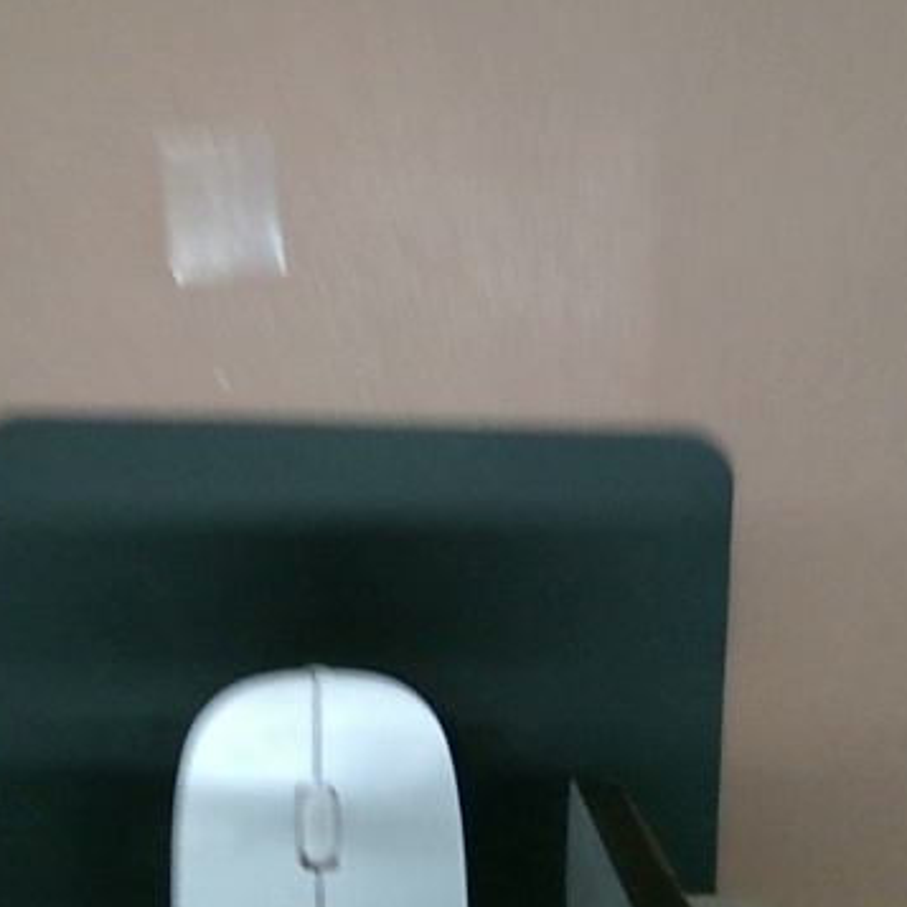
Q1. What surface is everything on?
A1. A plain tan tabletop

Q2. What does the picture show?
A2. A white computer mouse rests on a dark mouse pad on a tan surface, with a shiny, clear patch like tape above the pad.

Q3. For the white mouse at <316, 849>, what's the left/right correction for the gripper? (Unit: inches) Leave out the unit. Count right as positive.
A3. +0.2

Q4. Using the camera on the wrist, should the hand be nudged up or down to point right at the white mouse at <316, 849>?
A4. down

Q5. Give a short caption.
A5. White mouse on a dark pad

Q6. Report the distance the white mouse at <316, 849> lies ahead of the fingertips along the gripper's heading. (Unit: inches) Leave out the unit.
A6. 0.9

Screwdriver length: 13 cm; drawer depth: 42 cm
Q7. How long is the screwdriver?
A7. 13 cm

